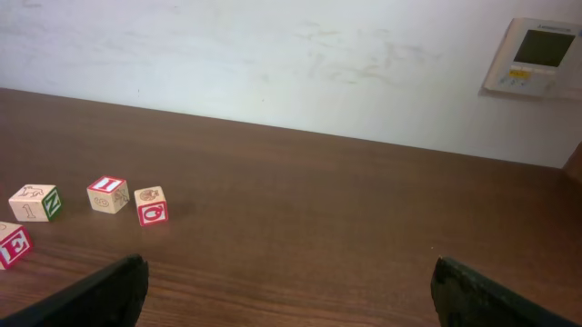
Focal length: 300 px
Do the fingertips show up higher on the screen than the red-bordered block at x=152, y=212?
no

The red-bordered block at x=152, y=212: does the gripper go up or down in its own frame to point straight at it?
down

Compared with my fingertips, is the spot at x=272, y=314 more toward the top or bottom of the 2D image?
bottom

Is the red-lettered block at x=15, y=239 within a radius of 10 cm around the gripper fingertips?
no

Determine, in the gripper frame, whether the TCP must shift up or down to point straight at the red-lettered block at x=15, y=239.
down

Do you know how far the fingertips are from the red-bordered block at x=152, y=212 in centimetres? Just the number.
28

